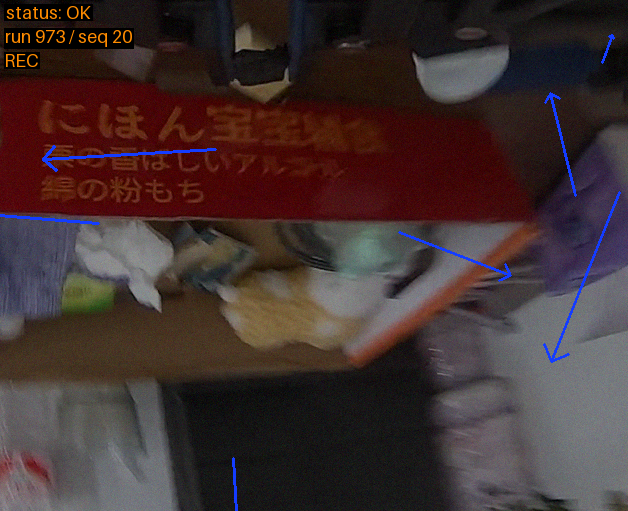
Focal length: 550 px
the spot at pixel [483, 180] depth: 27.2 centimeters.
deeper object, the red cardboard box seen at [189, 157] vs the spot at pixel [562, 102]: The spot at pixel [562, 102].
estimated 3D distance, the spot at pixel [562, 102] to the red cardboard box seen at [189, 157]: 22.9 centimeters.
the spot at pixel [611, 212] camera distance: 33.7 centimeters.
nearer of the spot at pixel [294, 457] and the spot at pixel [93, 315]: The spot at pixel [93, 315].
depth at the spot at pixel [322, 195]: 22.5 centimeters.
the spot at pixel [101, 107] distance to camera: 20.3 centimeters.
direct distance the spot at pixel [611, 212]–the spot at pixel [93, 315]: 37.0 centimeters.
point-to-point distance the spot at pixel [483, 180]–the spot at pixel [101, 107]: 18.5 centimeters.
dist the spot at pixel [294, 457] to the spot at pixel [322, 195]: 32.5 centimeters.
